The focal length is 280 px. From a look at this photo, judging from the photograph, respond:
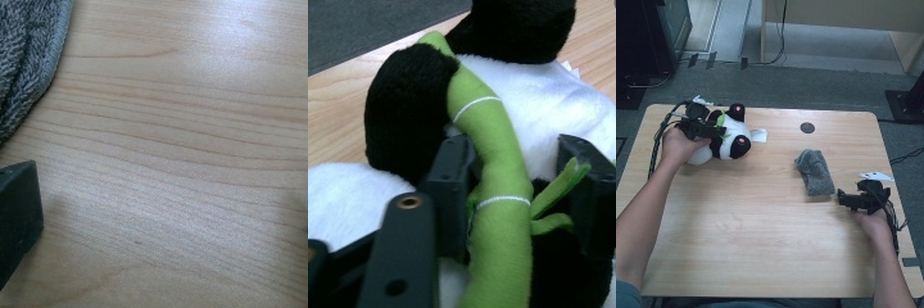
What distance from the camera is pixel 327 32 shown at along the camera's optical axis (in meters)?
1.174

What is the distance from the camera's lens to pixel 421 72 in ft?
0.407

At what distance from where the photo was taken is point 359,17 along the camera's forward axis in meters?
1.213

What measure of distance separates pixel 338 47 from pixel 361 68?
1042 mm

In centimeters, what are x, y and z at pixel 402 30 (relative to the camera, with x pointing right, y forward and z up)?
(-24.7, 118.6, 52.1)

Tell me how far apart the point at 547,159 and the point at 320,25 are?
1.352m

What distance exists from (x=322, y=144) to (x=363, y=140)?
30 mm

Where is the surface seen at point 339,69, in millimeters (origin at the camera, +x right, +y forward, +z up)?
(-104, 247, 72)

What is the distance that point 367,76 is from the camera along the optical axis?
24.3 cm

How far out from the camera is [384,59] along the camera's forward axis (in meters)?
0.251

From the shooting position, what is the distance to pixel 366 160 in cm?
20.9

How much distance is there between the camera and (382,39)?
3.813ft

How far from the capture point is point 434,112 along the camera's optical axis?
12.7 cm

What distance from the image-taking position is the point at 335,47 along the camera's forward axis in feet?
3.742

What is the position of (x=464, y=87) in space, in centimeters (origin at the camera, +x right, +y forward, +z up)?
(0.2, 12.3, 2.9)

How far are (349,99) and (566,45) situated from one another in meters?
0.204
